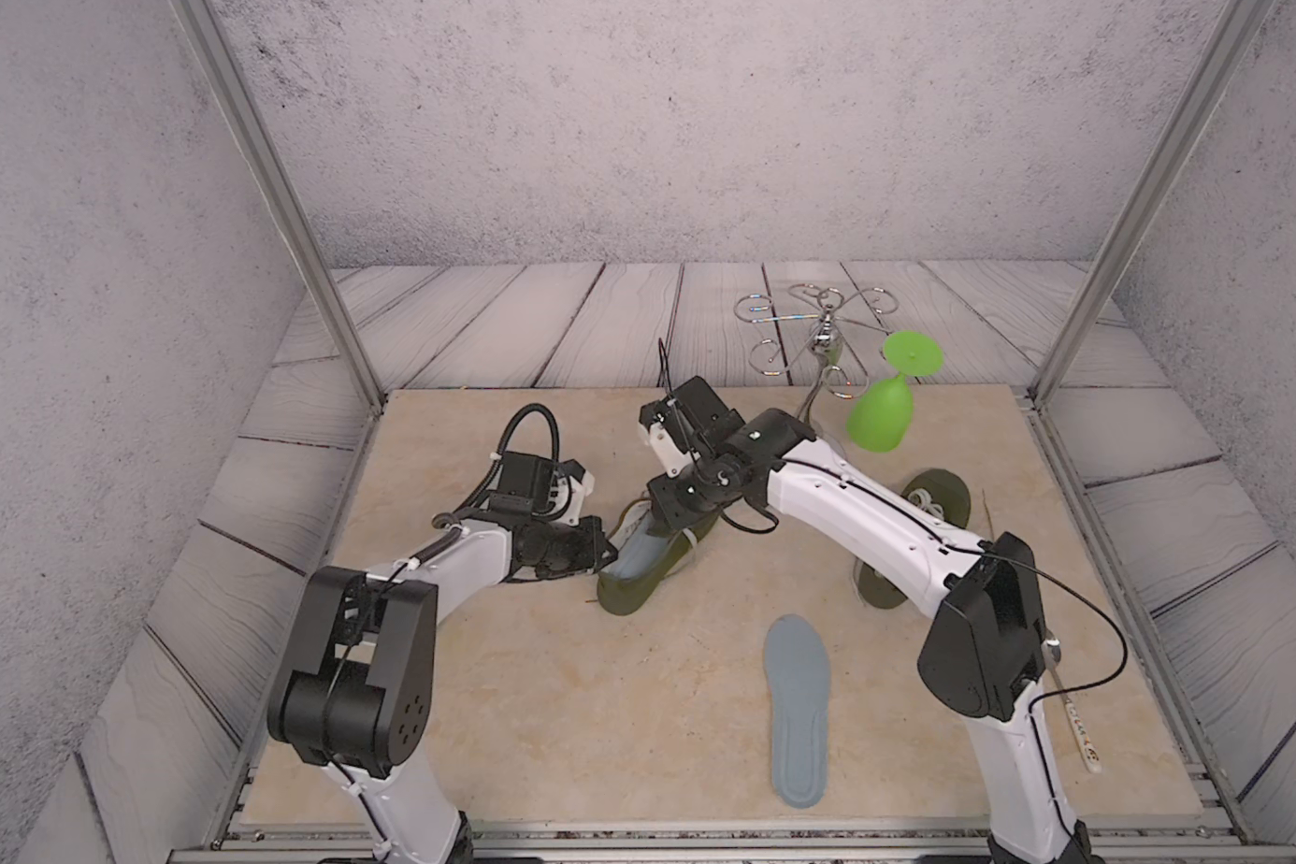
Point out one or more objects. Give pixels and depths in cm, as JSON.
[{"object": "hanging green plastic wine glass", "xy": [880, 413], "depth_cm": 96.0}, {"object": "silver metal glass stand", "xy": [813, 327], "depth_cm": 92.6}]
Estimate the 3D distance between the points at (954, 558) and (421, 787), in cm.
46.9
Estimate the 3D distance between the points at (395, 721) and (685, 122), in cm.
78.4
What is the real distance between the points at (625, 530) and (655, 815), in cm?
35.0
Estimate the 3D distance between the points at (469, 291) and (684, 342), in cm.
35.7
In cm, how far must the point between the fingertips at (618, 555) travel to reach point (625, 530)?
3.8
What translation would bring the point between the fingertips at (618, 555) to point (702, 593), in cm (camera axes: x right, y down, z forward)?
11.5, 5.8, 3.6
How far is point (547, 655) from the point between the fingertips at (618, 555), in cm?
15.9
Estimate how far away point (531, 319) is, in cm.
116.3
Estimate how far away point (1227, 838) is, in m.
0.807
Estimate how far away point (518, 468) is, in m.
0.787
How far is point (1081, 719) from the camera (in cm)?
86.2
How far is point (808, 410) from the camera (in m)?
1.017
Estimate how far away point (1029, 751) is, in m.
0.584
